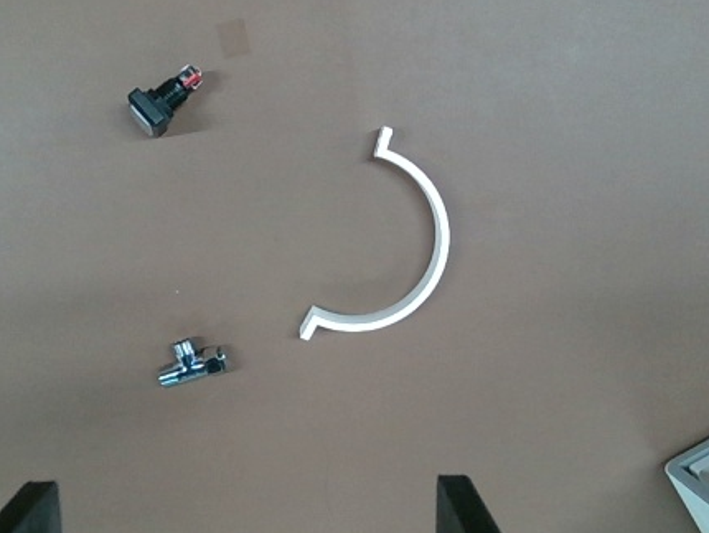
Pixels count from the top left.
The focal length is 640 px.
Input: So how far away from us is the spot at (685, 304) in this picture?
Output: The camera is 600 mm from the spot at (685, 304).
Input: Estimate depth: the spot at (46, 278).
Output: About 543 mm from the camera.
Input: Identify whichever of the spot at (375, 243) and the spot at (475, 515) lies farther from the camera.
Output: I'd go with the spot at (375, 243).
Input: Tell me the distance from the viewpoint to the spot at (323, 225).
Output: The spot at (323, 225) sits about 559 mm away.
Input: Estimate how far the spot at (685, 304) lies from the spot at (188, 51) in the physical scene.
Output: Somewhere around 490 mm.
Input: Check whether the distance from the camera to the spot at (246, 365) exceeds 900 mm. Write 1 for yes and 0 for no.
Output: 0
Input: Depth estimate for the spot at (188, 51), please.
Output: 524 mm or so.
